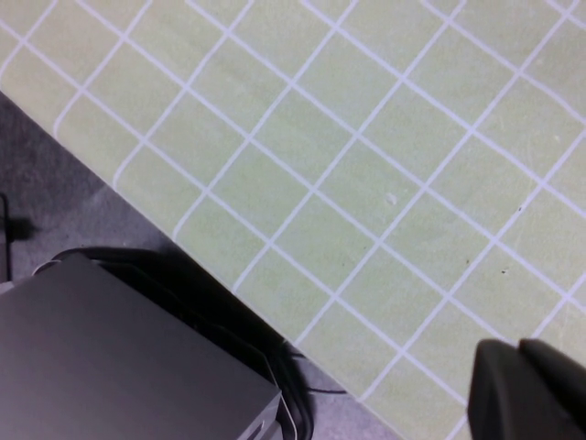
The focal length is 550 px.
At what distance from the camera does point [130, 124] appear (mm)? approximately 329 millimetres
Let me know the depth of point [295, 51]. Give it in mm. approximately 322 millimetres
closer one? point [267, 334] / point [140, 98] point [140, 98]
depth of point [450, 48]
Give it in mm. approximately 316 millimetres
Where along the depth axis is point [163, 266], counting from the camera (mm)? approximately 1075 millimetres
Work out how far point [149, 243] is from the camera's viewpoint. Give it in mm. approximately 1112 millimetres
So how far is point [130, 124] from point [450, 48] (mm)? approximately 190 millimetres
